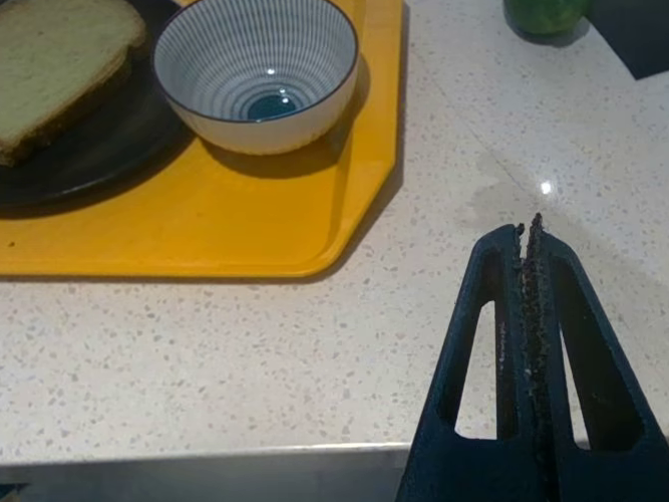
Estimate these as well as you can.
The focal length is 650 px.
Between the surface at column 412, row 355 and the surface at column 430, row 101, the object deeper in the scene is the surface at column 430, row 101.
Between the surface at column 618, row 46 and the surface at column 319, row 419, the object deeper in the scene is the surface at column 618, row 46.
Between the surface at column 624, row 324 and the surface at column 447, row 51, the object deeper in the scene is the surface at column 447, row 51.
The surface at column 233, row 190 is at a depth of 41.1 centimeters.
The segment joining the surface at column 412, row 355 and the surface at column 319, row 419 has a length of 5.8 centimeters.
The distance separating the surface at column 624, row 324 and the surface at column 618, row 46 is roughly 22.6 centimeters.
